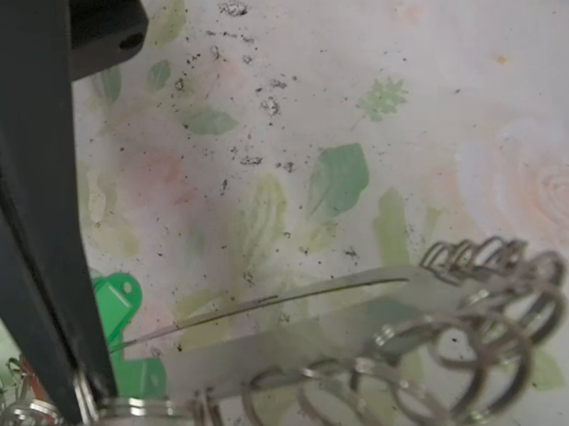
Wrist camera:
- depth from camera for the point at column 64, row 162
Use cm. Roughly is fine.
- The depth is 7 centimetres.
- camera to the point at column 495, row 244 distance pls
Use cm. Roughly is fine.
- Roughly 31 centimetres.
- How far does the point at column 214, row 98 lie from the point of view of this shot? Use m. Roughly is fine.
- Around 0.29 metres.
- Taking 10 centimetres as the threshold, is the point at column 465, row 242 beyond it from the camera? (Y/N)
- Y
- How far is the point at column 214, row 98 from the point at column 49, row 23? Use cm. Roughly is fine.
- Approximately 22 centimetres.
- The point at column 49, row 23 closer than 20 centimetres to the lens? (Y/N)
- Y
